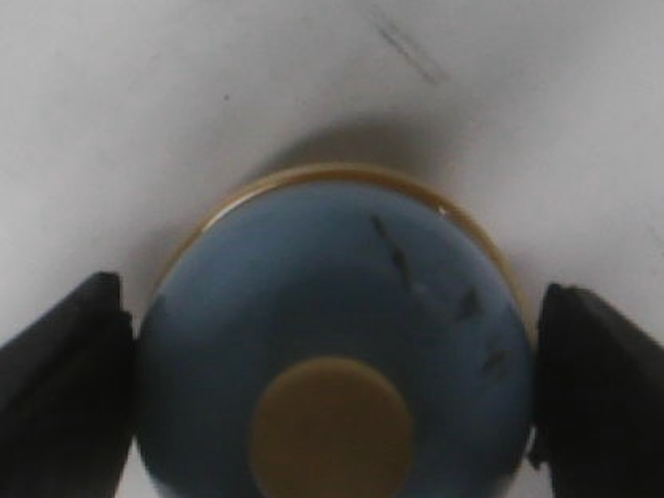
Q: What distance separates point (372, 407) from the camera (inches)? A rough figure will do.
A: Around 4 in.
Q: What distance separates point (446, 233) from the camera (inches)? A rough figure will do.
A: Around 5 in.
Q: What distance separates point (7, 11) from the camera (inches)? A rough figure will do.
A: Around 6 in.
